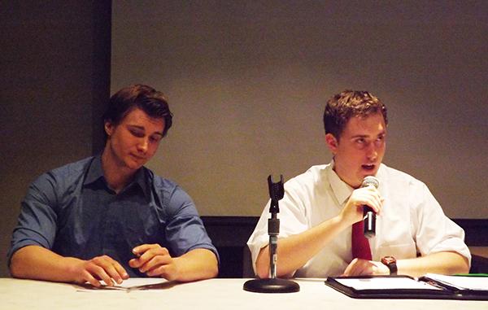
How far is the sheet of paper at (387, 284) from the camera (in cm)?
323.4
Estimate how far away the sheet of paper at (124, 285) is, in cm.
327.5
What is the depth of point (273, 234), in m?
3.250
